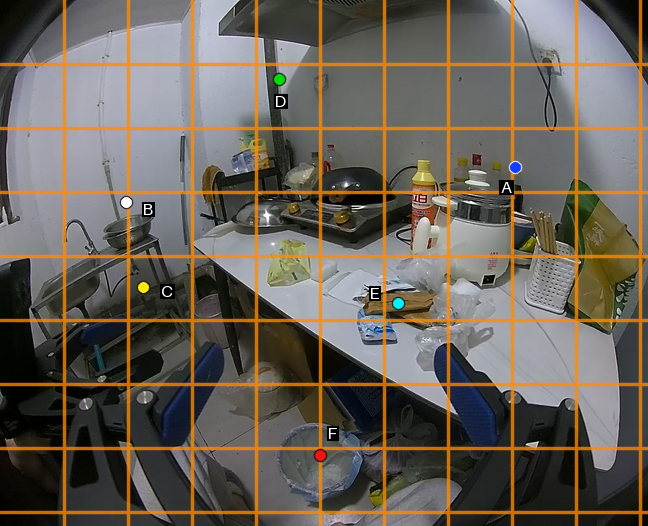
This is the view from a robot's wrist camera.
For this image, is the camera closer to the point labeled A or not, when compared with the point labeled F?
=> Yes
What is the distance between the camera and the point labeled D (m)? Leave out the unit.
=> 1.123
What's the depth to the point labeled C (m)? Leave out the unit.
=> 1.381
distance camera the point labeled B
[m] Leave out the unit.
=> 1.156
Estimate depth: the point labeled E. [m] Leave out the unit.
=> 0.385
